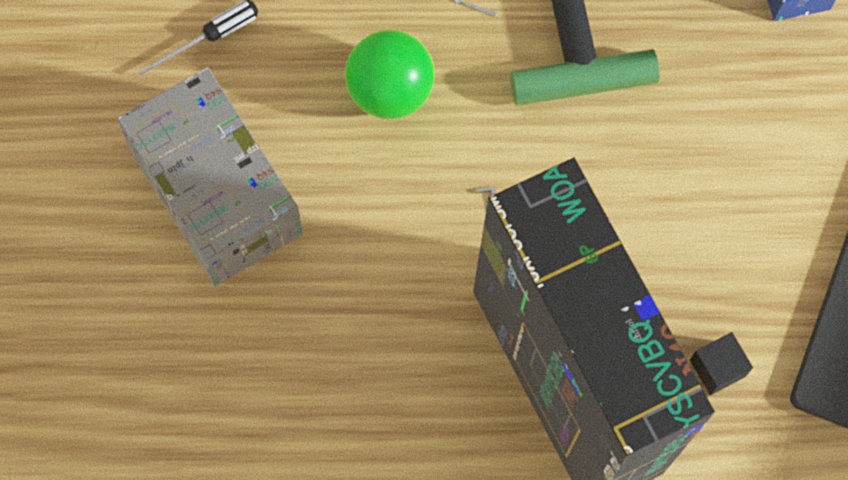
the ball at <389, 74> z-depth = 1.30 m
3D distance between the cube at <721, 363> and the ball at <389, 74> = 0.32 m
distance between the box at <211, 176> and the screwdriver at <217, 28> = 0.15 m
